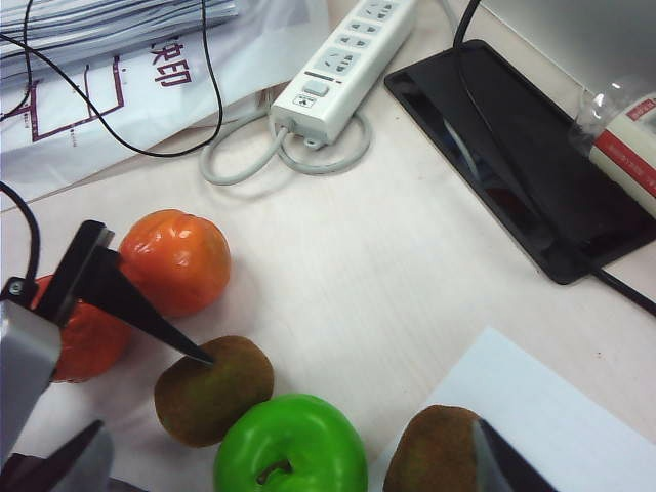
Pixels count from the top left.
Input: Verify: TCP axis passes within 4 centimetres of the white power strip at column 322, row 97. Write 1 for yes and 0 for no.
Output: 1
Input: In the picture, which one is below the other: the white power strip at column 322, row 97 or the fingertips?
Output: the fingertips
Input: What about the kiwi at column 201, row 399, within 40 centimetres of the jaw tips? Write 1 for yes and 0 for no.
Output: 1
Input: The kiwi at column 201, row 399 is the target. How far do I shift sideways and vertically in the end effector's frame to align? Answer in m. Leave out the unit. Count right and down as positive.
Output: -0.071, 0.139
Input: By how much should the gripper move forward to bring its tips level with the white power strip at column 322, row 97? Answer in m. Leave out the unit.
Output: 0.349
